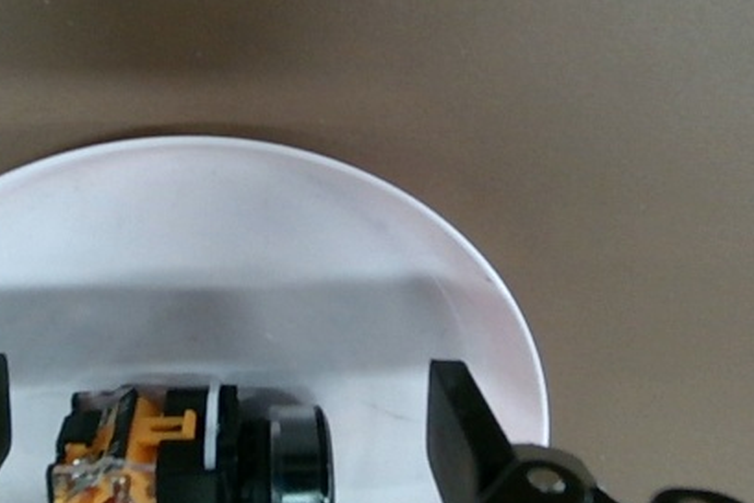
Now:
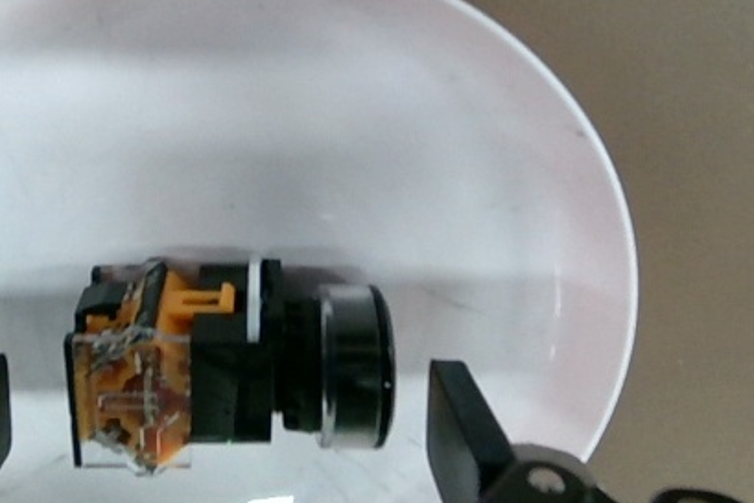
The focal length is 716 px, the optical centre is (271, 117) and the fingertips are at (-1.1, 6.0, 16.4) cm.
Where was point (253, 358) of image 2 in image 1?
[211, 477]
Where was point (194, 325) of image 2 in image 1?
[160, 450]
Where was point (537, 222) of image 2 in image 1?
[461, 343]
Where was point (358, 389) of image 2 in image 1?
out of view
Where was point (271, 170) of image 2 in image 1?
[230, 307]
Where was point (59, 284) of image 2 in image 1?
[43, 410]
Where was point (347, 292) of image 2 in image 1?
[294, 412]
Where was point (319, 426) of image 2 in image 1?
out of view
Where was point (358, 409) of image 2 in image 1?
out of view
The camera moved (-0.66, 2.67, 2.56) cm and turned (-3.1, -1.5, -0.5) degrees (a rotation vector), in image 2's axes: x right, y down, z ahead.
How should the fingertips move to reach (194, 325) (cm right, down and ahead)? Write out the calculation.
In image 1: (160, 450)
Lens distortion: small
Without the rotation = (160, 450) rotated by (3.1, 1.5, 0.5) degrees = (179, 402)
Parallax in y = 402 − 325 = 77 px
Pixels from centre = 402 − 117 = 285 px
Depth = (focal length × move down − pixels from centre × move ahead) / parallax = (716 × 2.67 − 285 × 2.56) / 77 = (1911.72 − 729.6) / 77 = 1182.12 / 77 = 15.4 cm
Right of the camera = (x − centre x) × depth / focal length = (194 − 271) × 15.4 / 716 = -1.7 cm
Down from the camera = (y − centre y) × depth / focal length = (325 − 117) × 15.4 / 716 = 4.5 cm
From the fingertips = (right, down, depth) − fingertips = (-1.7, 4.5, 15.4) − (-1.1, 6.0, 16.4) = (-0.6, -1.5, -1.0) cm
Is that point where the fingertips would close? maybe
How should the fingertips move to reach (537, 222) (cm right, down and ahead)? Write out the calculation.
In image 1: (461, 343)
Lens distortion: small
Without the rotation = (461, 343) rotated by (3.1, 1.5, 0.5) degrees = (476, 304)
Parallax in y = 304 − 222 = 82 px
Pixels from centre = 304 − 117 = 187 px
Depth = (focal length × move down − pixels from centre × move ahead) / parallax = (716 × 2.67 − 187 × 2.56) / 82 = (1911.72 − 478.72) / 82 = 1433 / 82 = 17.5 cm
Right of the camera = (x − centre x) × depth / focal length = (537 − 271) × 17.5 / 716 = 6.5 cm
Down from the camera = (y − centre y) × depth / focal length = (222 − 117) × 17.5 / 716 = 2.6 cm
From the fingertips = (right, down, depth) − fingertips = (6.5, 2.6, 17.5) − (-1.1, 6.0, 16.4) = (7.6, -3.4, 1.1) cm
Is that point where the fingertips would close? no
